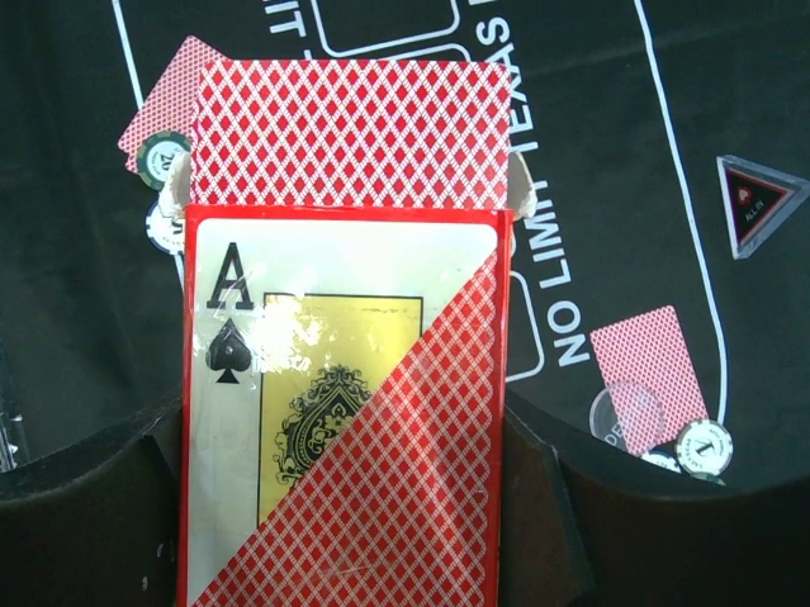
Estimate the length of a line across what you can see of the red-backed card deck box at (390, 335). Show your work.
True span ≈ 6.2 cm
Edges: (187, 332), (504, 338)
Span in pixels = sqrt((504 - 187)^2 + (338 - 332)^2) = 317 px
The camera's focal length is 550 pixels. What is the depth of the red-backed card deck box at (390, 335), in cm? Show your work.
Distance = focal length * true span / span in pixels = 550 * 6.2 / 317 = 10.8 cm
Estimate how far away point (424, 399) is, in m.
0.106
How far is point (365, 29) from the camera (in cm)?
36.4
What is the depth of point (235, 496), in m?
0.107
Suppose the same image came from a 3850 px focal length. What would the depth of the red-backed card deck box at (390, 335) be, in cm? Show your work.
Distance = focal length * true span / span in pixels = 3850 * 6.2 / 317 = 75.3 cm
